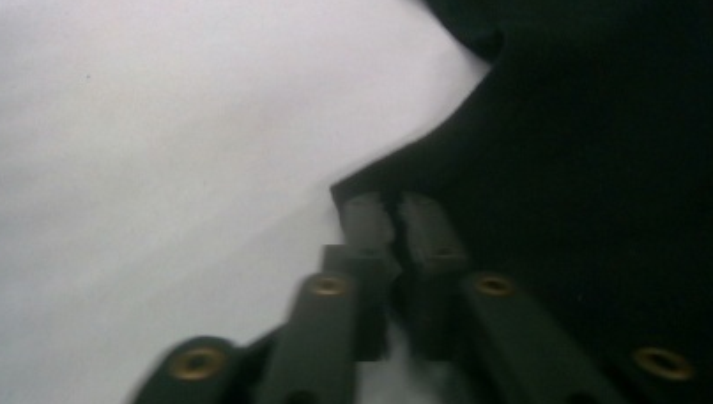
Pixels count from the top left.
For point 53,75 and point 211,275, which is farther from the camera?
Point 53,75.

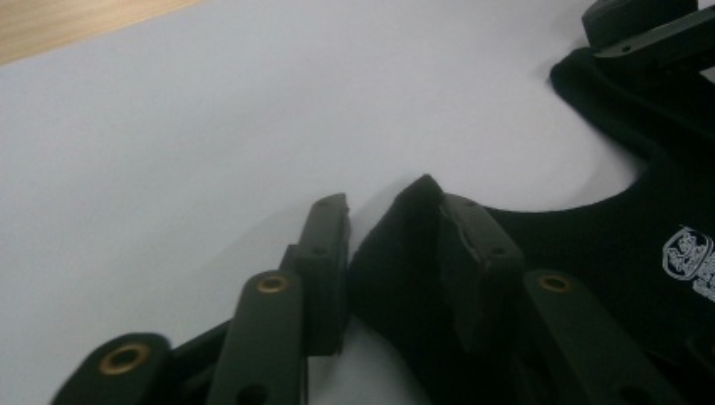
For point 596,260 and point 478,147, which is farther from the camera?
Point 478,147.

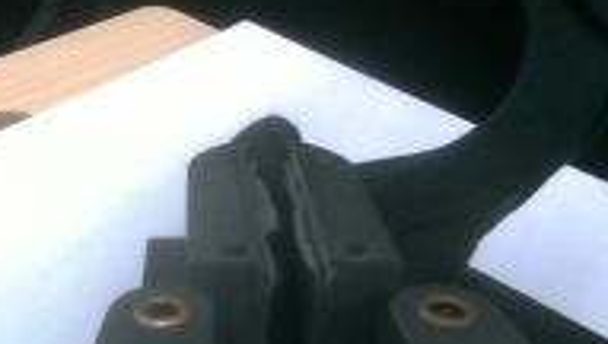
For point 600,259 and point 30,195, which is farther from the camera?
Point 600,259.

